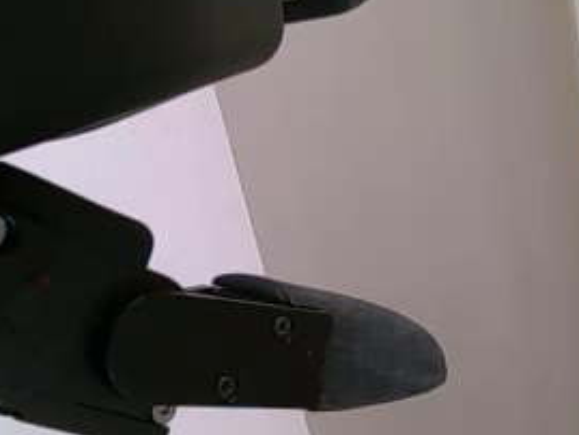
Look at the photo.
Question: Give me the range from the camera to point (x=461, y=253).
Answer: Looks like 53cm.

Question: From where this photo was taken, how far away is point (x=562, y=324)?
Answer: Point (x=562, y=324) sits about 54cm away.

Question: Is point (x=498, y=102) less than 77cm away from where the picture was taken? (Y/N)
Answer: Y

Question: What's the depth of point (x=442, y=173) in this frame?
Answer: Point (x=442, y=173) sits about 52cm away.

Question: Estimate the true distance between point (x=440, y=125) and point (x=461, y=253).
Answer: My estimate is 8cm.

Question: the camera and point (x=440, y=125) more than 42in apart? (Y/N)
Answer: N

